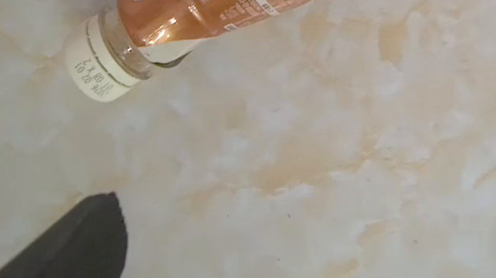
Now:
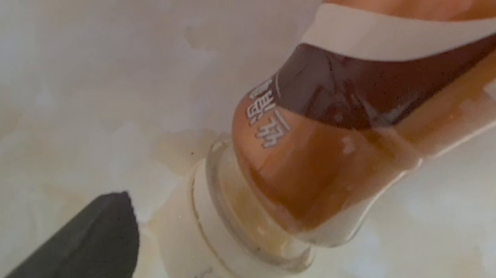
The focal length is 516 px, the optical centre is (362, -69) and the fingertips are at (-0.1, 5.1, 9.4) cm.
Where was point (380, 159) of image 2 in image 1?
[195, 24]
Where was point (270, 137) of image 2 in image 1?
out of view
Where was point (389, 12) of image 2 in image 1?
out of view
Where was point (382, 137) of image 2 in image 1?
[195, 8]
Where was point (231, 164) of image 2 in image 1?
[114, 16]
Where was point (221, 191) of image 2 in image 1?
[106, 30]
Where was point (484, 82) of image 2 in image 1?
out of view
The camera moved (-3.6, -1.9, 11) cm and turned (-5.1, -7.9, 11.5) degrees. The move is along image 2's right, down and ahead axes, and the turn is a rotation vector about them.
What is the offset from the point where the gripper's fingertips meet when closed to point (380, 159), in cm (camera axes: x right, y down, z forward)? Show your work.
In image 1: (195, 24)
Lens distortion: small
Without the rotation = (195, 24) rotated by (5.1, 7.9, -11.5) degrees = (288, -2)
Parallax in y = -2 - 159 = -161 px
Pixels from centre = -2 - (-69) = 67 px
Depth = (focal length · move down - pixels from centre · move ahead) / parallax = (516 · (-1.9) - 67 · 11) / (-161) = (-980.4 - 737) / (-161) = -1717.4 / (-161) = 10.7 cm
Right of the camera ≈ 0.4 cm
Down from the camera ≈ 4.4 cm
From the fingertips = (right, down, depth) - fingertips = (0.4, 4.4, 10.7) - (-0.1, 5.1, 9.4) = (0.5, -0.7, 1.3) cm
Between the fingers? maybe
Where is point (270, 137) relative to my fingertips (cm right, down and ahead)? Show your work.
In image 1: out of view, so can't triangulate
Depth ≈ 10.7 cm
Right of the camera ≈ -1.9 cm
Down from the camera ≈ 4.0 cm
From the fingertips = (right, down, depth) - fingertips = (-1.9, 4.0, 10.7) - (-0.1, 5.1, 9.4) = (-1.8, -1.1, 1.3) cm
Between the fingers? no
